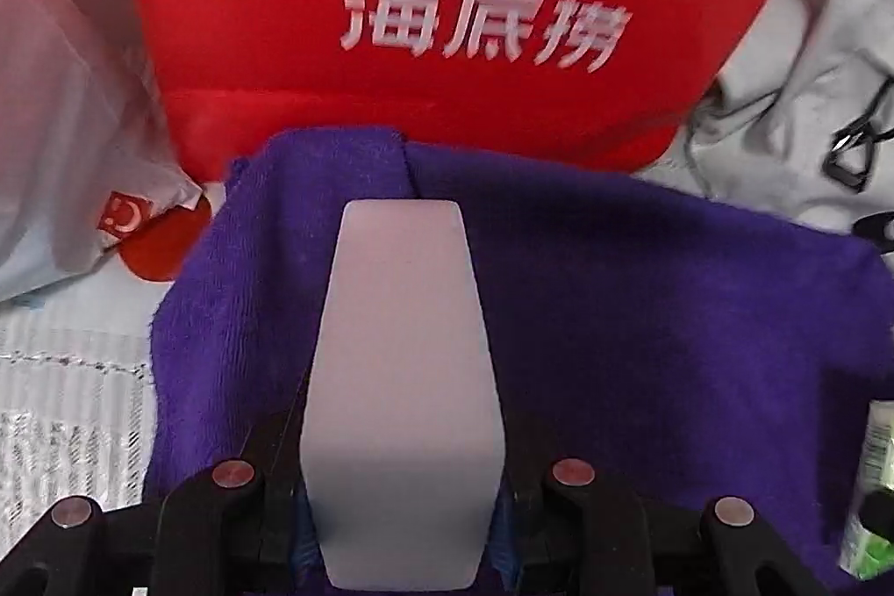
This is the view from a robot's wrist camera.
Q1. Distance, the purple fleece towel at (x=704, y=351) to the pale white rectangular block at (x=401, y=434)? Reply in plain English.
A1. As the crow flies, the purple fleece towel at (x=704, y=351) to the pale white rectangular block at (x=401, y=434) is 19.6 cm.

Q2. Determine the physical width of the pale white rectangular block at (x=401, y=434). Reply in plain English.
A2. A grasp on the pale white rectangular block at (x=401, y=434) requires a jaw opening of about 3.0 cm.

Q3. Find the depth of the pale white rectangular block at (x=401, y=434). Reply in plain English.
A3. From where the picture was taken, the pale white rectangular block at (x=401, y=434) is about 7.5 cm away.

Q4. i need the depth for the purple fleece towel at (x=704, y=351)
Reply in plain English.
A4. The estimated depth of the purple fleece towel at (x=704, y=351) from the camera is 21.3 cm.

